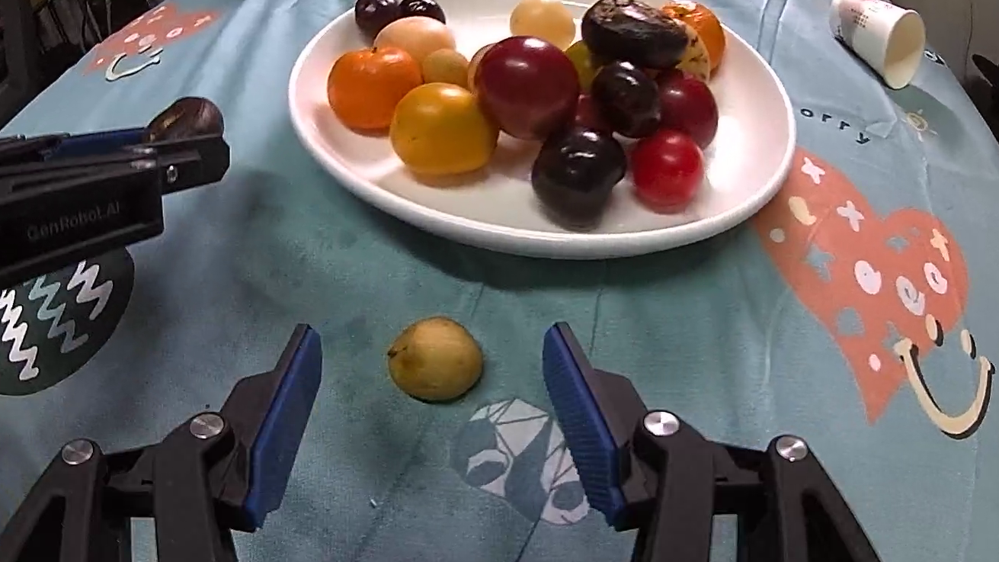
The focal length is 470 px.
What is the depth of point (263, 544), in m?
0.111
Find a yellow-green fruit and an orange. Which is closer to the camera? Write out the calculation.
Yellow-green fruit: pixel (434, 361), depth ≈ 13.2 cm
Orange: pixel (366, 82), depth ≈ 20.3 cm
Comparison: 13.2 < 20.3
Closer to the camera: yellow-green fruit
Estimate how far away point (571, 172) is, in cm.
15.6
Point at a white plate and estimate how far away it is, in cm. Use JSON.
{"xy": [744, 137], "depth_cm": 19.3}
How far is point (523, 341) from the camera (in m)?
0.152
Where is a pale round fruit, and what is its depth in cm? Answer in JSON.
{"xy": [545, 17], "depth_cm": 24.5}
